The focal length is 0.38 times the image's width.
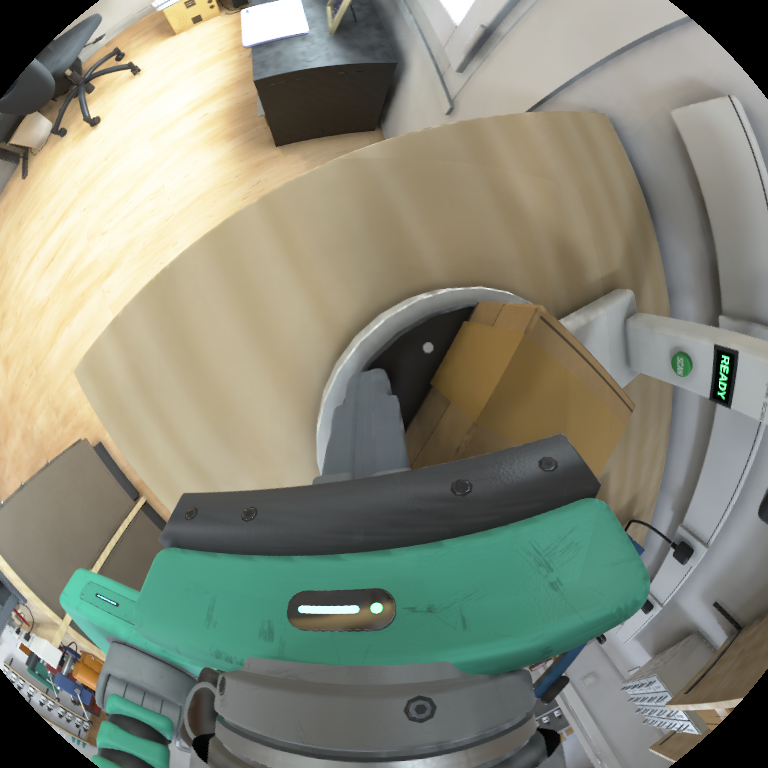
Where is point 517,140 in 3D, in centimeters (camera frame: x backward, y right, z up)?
(-15.5, 10.7, 19.5)

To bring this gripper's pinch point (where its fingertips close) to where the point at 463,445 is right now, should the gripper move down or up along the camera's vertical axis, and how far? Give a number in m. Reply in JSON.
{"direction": "down", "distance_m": 0.023}

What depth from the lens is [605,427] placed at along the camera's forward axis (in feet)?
0.42

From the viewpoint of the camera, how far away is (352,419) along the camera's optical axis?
0.11 meters

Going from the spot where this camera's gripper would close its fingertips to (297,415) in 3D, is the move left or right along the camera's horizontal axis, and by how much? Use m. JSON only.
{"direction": "left", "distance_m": 0.051}

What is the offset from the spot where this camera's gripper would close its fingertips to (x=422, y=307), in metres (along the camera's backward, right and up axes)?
(-0.005, 0.029, 0.045)

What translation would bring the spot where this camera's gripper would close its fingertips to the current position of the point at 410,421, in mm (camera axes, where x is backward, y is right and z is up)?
(-13, 22, -20)

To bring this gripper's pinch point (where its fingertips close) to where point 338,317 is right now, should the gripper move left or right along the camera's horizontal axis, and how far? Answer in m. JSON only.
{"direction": "left", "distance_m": 0.021}

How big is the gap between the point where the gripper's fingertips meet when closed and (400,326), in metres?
0.04

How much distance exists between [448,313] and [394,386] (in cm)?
5.0

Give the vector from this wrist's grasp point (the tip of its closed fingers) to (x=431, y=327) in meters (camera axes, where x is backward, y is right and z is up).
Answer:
(0.001, 0.033, 0.032)

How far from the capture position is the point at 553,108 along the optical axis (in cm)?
21.2

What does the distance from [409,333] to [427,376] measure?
0.03 metres

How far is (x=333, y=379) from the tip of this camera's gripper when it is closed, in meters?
0.02

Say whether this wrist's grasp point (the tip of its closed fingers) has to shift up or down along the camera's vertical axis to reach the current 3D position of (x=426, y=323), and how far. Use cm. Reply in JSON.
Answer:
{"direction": "up", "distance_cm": 3.4}

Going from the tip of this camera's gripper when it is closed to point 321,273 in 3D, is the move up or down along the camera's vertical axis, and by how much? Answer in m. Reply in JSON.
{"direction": "up", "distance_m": 0.070}

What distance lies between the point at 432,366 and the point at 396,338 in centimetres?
2.6

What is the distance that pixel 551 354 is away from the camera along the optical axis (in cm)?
10.7

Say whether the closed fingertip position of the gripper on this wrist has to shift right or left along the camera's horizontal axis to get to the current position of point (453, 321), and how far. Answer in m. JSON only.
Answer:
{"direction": "right", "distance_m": 0.045}

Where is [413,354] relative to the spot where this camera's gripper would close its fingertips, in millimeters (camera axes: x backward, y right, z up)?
(-1, 23, 18)
